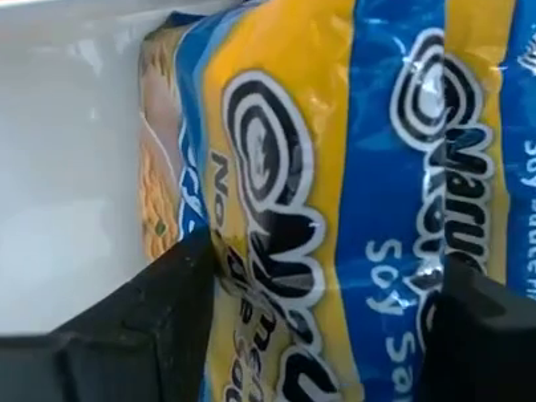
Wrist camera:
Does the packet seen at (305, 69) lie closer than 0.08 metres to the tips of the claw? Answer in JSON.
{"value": true}

